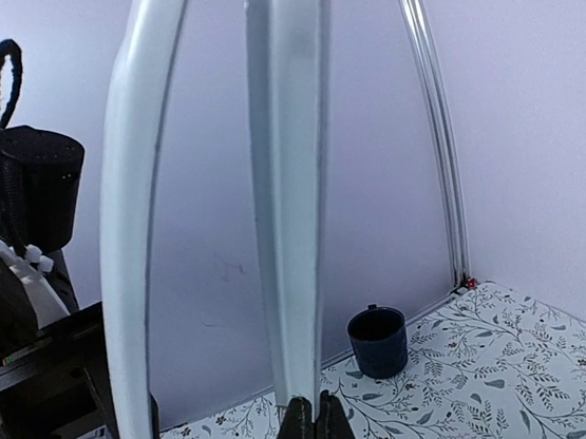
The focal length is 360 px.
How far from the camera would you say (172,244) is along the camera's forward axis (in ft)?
1.743

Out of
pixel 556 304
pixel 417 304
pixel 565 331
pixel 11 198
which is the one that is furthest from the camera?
pixel 417 304

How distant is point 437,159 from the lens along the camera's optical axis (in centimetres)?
66.9

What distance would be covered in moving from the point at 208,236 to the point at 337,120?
0.282 metres

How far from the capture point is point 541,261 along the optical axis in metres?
0.526

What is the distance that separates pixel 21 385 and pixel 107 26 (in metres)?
0.499

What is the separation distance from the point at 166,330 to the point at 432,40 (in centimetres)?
70.5

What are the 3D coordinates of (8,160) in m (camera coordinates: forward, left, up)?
(0.146, 0.149, 0.031)

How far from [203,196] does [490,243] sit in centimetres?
54.3

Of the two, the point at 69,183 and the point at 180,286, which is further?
the point at 180,286

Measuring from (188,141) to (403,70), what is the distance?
0.409 metres

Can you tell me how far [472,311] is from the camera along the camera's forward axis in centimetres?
59.6

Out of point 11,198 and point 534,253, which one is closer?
point 11,198

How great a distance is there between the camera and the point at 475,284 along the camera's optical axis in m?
0.699

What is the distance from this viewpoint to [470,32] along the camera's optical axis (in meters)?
0.503

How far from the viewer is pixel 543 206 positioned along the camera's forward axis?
0.492m

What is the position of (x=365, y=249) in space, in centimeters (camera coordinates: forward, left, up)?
(64.8, -13.3, -5.5)

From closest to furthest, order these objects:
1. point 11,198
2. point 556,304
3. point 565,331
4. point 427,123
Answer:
point 11,198, point 565,331, point 556,304, point 427,123

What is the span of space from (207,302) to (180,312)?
49 mm

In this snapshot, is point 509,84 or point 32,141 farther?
point 509,84

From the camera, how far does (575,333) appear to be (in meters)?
0.434

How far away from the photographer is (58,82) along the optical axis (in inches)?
16.64

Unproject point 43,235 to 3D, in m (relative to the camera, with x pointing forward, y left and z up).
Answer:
(0.170, 0.141, -0.008)
